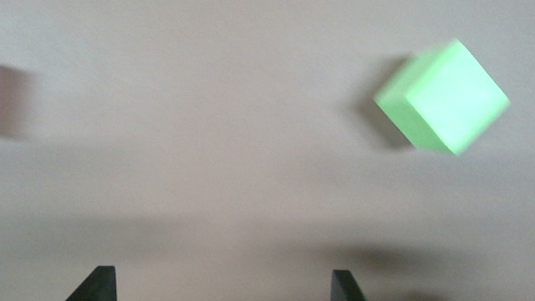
1. Should the gripper head right in the camera's view if it wants to get sideways closer to the green block at x=443, y=100?
yes
2. If a hand at the photo's centre retreats from the green block at x=443, y=100, does it go left or right?
left
